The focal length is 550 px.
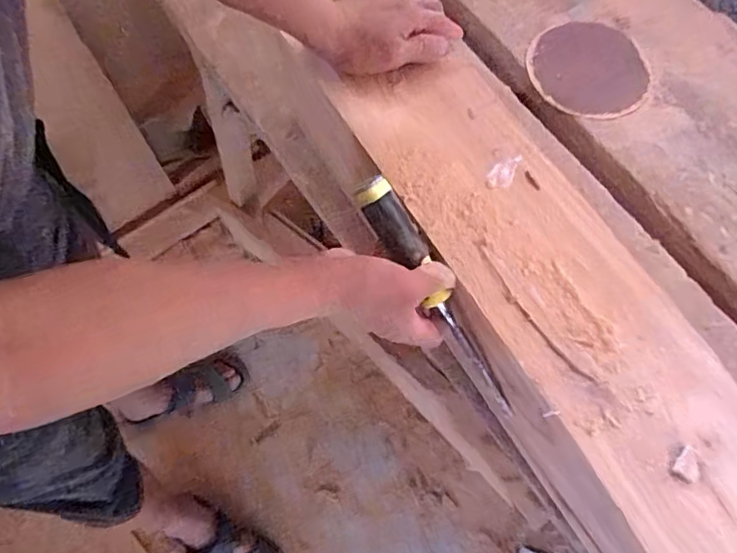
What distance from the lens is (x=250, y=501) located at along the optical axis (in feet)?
3.744

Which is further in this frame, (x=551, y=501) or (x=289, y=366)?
(x=289, y=366)

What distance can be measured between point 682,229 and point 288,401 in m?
0.864

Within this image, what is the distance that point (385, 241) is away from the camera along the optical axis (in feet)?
1.584

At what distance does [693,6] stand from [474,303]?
683 millimetres

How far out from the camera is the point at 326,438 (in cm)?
122.1

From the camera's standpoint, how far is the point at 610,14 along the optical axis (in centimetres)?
81.6

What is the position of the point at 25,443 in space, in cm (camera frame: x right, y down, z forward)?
(-35.2, 17.1, 56.8)

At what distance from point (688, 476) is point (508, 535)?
799 millimetres

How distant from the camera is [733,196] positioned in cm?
70.7

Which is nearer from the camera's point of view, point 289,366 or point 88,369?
point 88,369

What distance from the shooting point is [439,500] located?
1.169 m

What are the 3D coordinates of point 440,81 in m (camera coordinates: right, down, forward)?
(0.074, -0.201, 0.570)

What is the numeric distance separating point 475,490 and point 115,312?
988 millimetres

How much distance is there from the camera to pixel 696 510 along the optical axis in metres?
0.427

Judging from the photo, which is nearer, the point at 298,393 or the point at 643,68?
the point at 643,68

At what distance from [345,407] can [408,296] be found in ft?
2.813

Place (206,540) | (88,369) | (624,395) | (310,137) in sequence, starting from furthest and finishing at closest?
(206,540) → (310,137) → (624,395) → (88,369)

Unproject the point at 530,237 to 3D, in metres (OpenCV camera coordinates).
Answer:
(0.146, -0.035, 0.501)

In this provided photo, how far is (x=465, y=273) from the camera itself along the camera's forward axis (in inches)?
18.97

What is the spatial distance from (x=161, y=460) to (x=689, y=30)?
3.978 feet

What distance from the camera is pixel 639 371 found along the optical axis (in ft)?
1.479

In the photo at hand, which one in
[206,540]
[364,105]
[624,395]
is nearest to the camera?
[624,395]
